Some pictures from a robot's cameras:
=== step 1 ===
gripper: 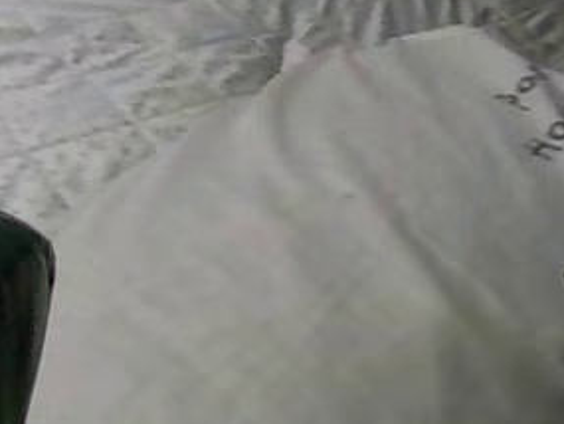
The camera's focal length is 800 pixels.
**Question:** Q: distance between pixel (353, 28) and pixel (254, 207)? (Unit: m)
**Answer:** 0.521 meters.

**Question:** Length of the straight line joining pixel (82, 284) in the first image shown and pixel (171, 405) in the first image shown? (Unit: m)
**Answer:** 0.083 meters.

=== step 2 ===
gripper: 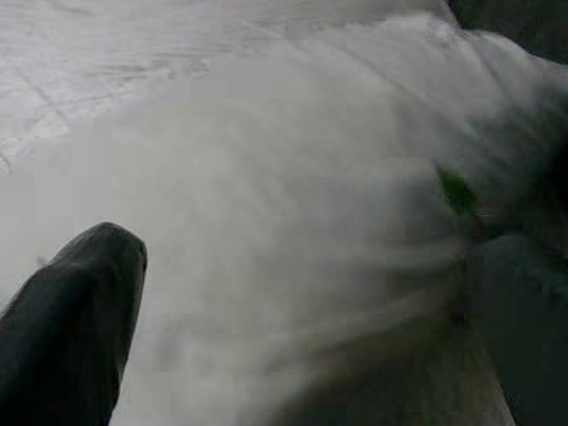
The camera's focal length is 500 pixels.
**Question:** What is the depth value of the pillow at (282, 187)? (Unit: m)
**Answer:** 0.290 meters.

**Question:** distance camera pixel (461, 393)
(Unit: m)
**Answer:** 0.358 meters.

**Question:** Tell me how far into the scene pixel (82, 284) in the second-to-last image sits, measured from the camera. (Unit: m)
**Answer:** 0.360 meters.

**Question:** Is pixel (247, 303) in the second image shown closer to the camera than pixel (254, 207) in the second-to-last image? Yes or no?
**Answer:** Yes.

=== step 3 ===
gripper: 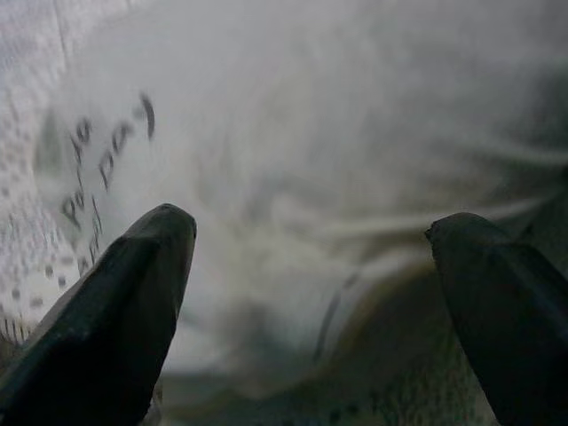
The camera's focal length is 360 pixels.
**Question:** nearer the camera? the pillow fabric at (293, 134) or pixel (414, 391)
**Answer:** The pillow fabric at (293, 134).

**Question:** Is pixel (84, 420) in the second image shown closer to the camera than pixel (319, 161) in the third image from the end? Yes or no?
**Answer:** Yes.

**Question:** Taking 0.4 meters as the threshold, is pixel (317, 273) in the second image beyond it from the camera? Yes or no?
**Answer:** No.

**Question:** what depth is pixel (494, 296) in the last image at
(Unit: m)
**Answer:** 0.074 meters.

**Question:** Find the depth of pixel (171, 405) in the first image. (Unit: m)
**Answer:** 0.307 meters.

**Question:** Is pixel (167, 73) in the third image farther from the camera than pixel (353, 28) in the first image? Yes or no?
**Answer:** No.

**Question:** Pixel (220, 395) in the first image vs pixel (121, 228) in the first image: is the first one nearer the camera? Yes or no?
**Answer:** Yes.

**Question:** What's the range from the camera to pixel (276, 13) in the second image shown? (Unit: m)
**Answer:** 1.123 meters.

